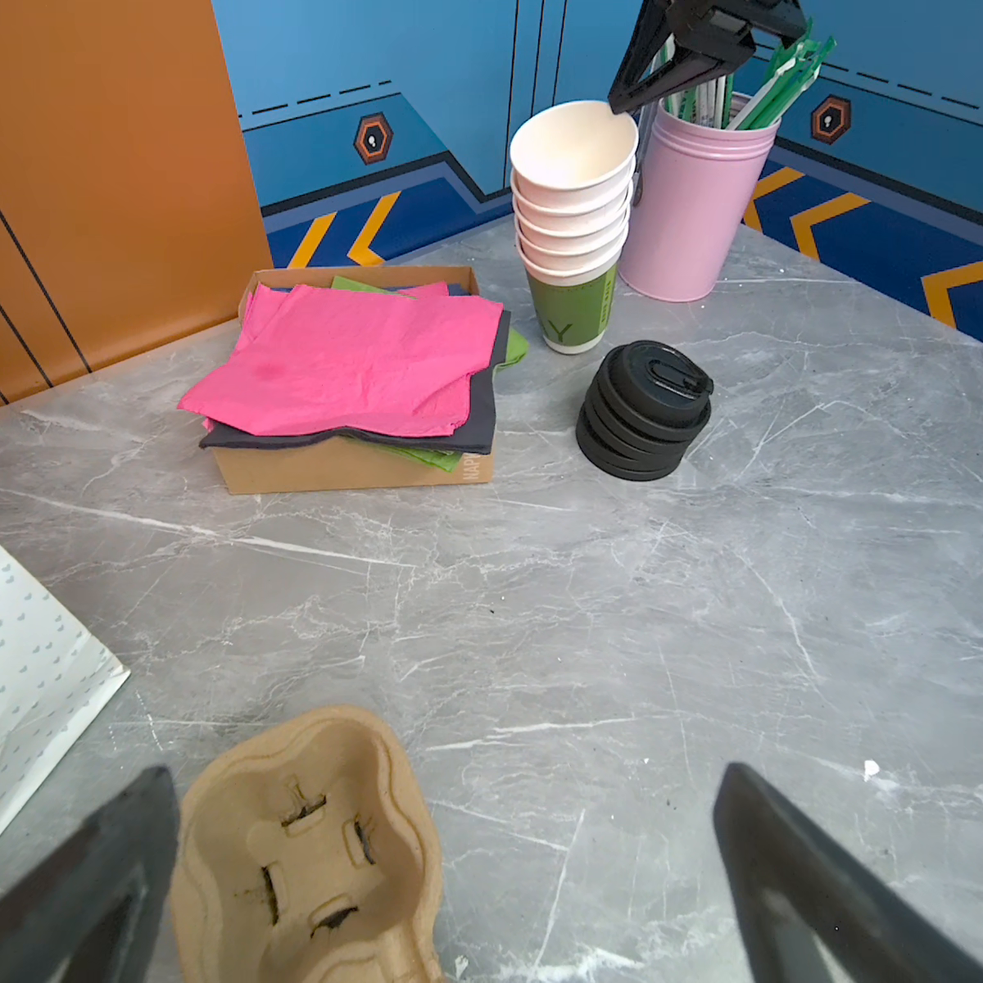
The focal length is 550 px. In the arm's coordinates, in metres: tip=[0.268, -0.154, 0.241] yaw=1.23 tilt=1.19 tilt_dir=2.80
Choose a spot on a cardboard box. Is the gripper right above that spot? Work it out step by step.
Cardboard box: pixel (340, 462)
Where the gripper would land: (438, 916)
Error right in the image ≈ -0.073 m
Error up in the image ≈ 0.253 m
Image right, in the arm's axes = (cos(yaw), sin(yaw)) = (cos(1.23), sin(1.23)) = (0.334, 0.942)
Image up, in the arm's axes = (-sin(yaw), cos(yaw)) = (-0.942, 0.334)
Move = error right * image right + error up * image up = -0.073 * (0.334, 0.942) + 0.253 * (-0.942, 0.334) = (-0.263, 0.016) m
Goal = tip + move = (0.268, -0.154) + (-0.263, 0.016) = (0.005, -0.138) m
Length of the move = sqrt((-0.263)^2 + 0.016^2) = 0.263 m
Lined up (within 0.02 m)? 0.263 >= 0.02, so no
